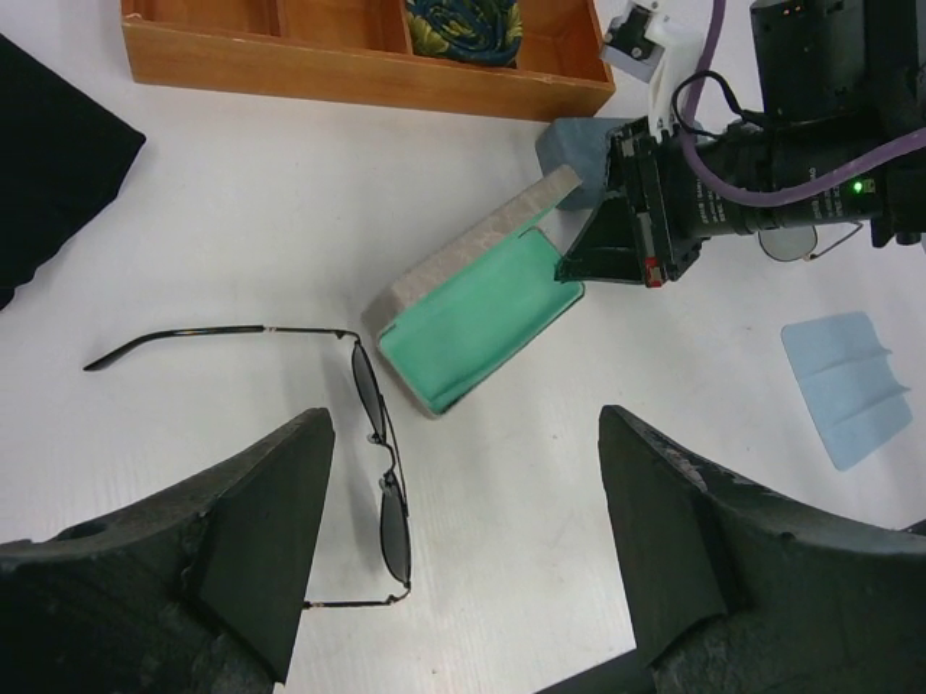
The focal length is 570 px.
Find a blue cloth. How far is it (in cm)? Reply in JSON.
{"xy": [854, 393], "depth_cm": 53.1}
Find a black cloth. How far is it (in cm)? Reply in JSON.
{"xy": [68, 152], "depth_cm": 30.4}
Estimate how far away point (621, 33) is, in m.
0.31
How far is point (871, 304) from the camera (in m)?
0.58
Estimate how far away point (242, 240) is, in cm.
35.5
